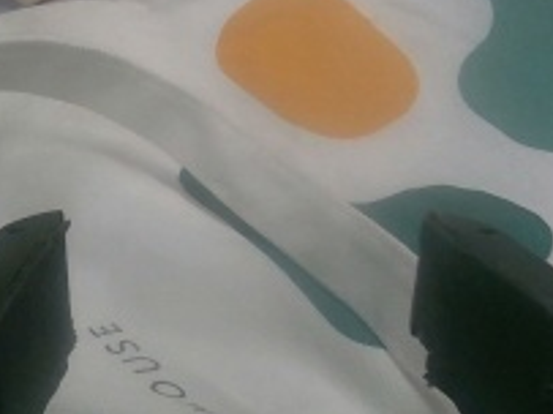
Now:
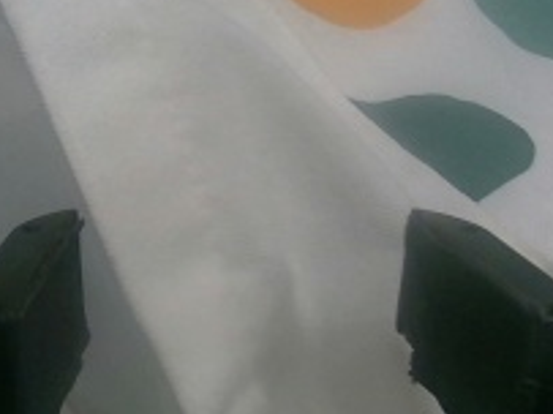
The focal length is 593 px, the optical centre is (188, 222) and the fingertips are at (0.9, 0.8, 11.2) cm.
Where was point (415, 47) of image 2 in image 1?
[409, 149]
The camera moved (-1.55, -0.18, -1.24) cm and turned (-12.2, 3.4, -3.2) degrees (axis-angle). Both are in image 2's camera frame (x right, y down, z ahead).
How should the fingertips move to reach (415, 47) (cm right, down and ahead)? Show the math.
In image 1: (409, 149)
Lens distortion: small
With the camera's turn undone = (409, 149) rotated by (12.2, -3.4, 3.2) degrees = (387, 30)
Disparity in x = 387 - 415 = -28 px
Pixels from centre = 387 - 188 = 199 px
Depth = (focal length * move right - pixels from centre * move ahead) / disparity = (593 * (-1.55) - 199 * (-1.24)) / (-28) = (-919.15 - (-246.76)) / (-28) = -672.39 / (-28) = 24.0 cm
Right of the camera = (x - centre x) * depth / focal length = (415 - 188) * 24.0 / 593 = 9.2 cm
Down from the camera = (y - centre y) * depth / focal length = (47 - 222) * 24.0 / 593 = -7.1 cm
From the fingertips = (right, down, depth) - fingertips = (9.2, -7.1, 24.0) - (0.9, 0.8, 11.2) = (8.3, -7.9, 12.8) cm
Between the fingers? no
